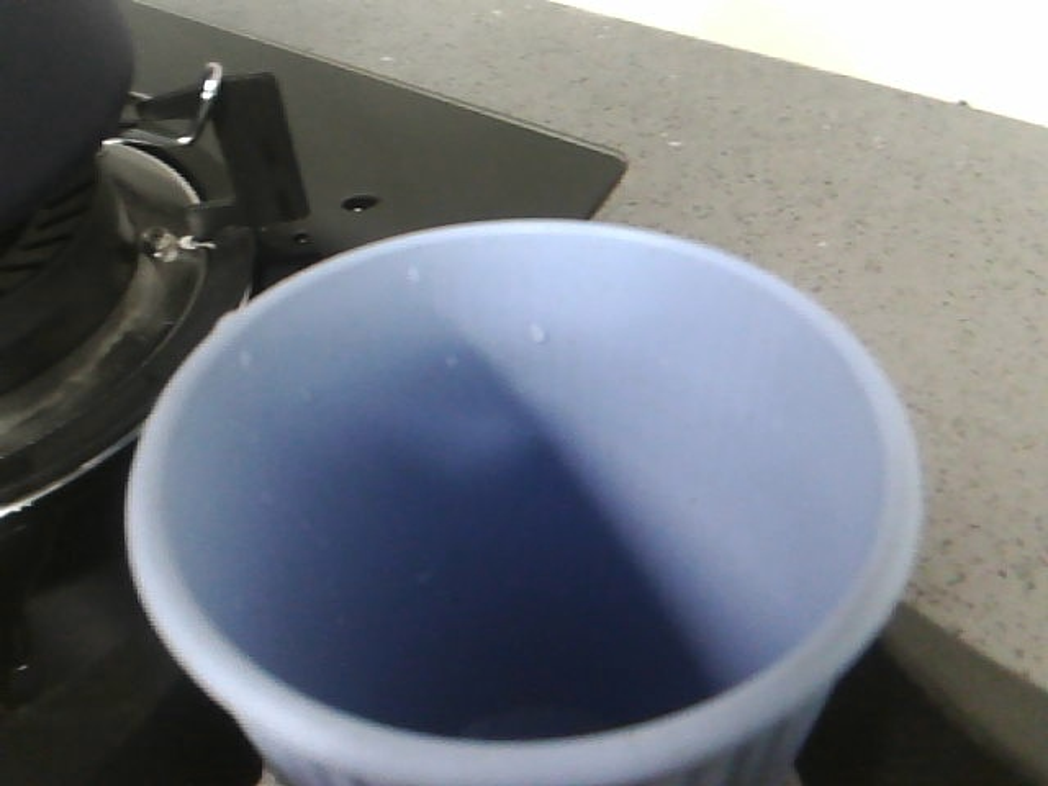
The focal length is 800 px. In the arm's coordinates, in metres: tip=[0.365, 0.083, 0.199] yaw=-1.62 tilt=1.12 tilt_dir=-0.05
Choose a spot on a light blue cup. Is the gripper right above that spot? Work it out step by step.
Light blue cup: at (511, 503)
Where the gripper would land: (537, 718)
Offset right in the image ≈ -0.004 m
Offset up in the image ≈ 0.020 m
Image right, in the arm's axes = (cos(yaw), sin(yaw)) = (cos(-1.62), sin(-1.62)) = (-0.049, -0.999)
Image up, in the arm's axes = (-sin(yaw), cos(yaw)) = (0.999, -0.049)
Move = offset right × image right + offset up × image up = -0.004 × (-0.049, -0.999) + 0.020 × (0.999, -0.049) = (0.020, 0.003) m
Target = tip + move = (0.365, 0.083) + (0.020, 0.003) = (0.385, 0.086) m
Distance to move = √(0.020² + 0.003²) = 0.02022 m
Lined up (within 0.02 m)? 0.02022 ≥ 0.02, so no
